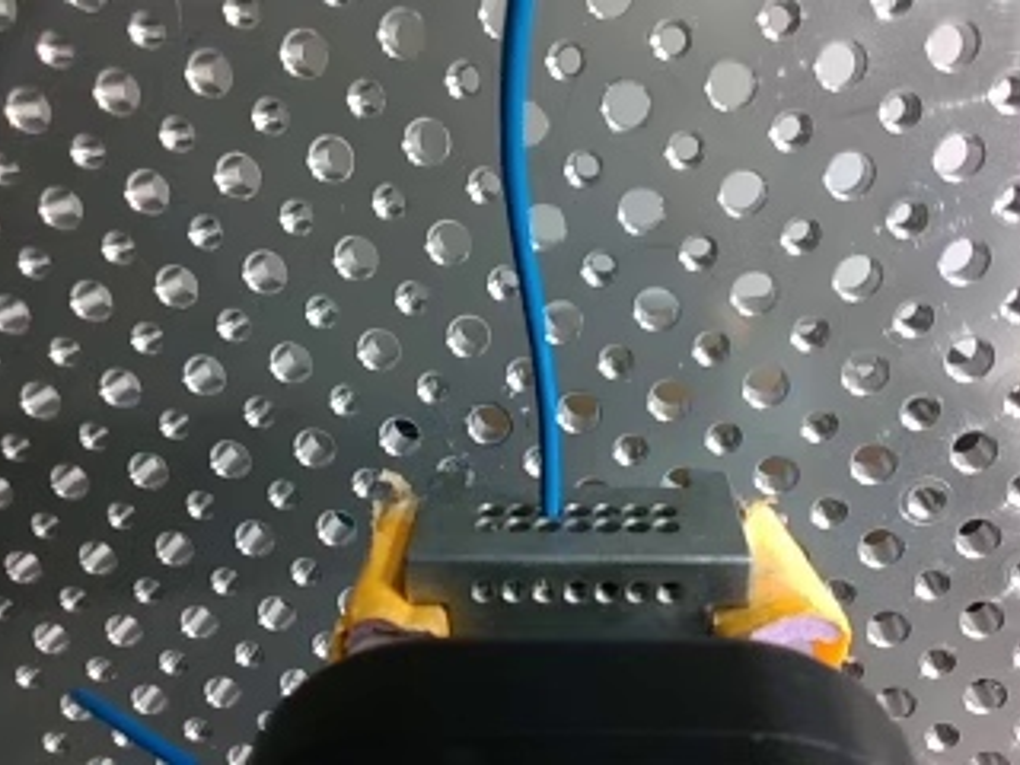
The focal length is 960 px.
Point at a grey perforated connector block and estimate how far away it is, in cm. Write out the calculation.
Pixel: (616, 572)
Edge pixels: (409, 566), (746, 553)
Apparent span = sqrt((746 - 409)^2 + (566 - 553)^2) = 337 px
Physical span: about 4.0 cm
Depth = focal length * physical span / apparent span = 960 * 4.0 / 337 = 11.4 cm
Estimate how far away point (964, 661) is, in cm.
21.7
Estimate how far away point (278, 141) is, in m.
0.194
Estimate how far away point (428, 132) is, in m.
0.190
